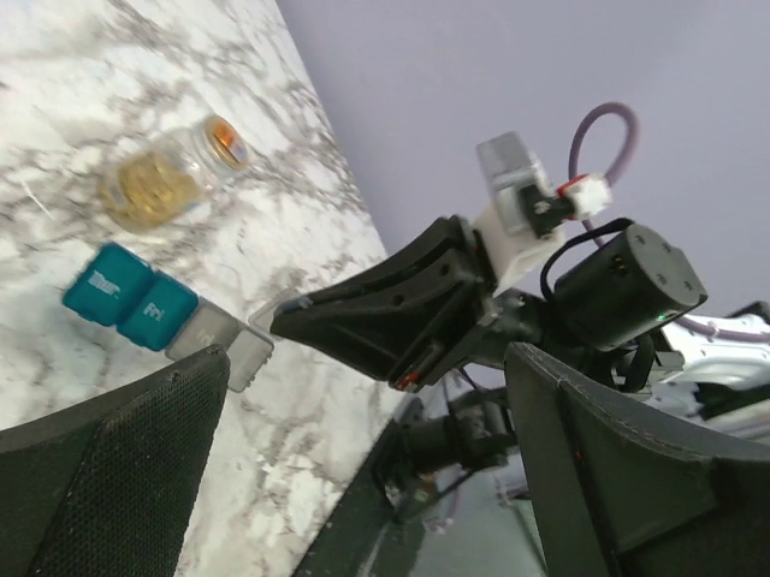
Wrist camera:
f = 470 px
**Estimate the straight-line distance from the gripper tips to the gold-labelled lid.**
21.5 cm.

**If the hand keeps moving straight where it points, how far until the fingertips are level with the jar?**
17.2 cm.

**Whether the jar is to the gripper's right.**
No.

